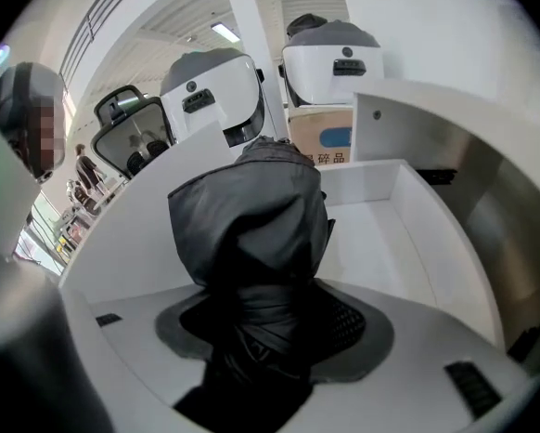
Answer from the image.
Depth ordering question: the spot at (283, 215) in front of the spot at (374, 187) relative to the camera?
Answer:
Yes
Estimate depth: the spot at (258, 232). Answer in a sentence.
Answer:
I'd say 80 mm.
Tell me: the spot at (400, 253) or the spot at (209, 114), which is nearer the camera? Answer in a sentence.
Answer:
The spot at (400, 253) is closest.
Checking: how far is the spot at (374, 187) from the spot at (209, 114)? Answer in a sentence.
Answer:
It comes to 730 mm.
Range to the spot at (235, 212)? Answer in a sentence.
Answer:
The camera is 75 mm from the spot at (235, 212).
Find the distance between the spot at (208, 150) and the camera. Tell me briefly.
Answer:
Roughly 162 mm.
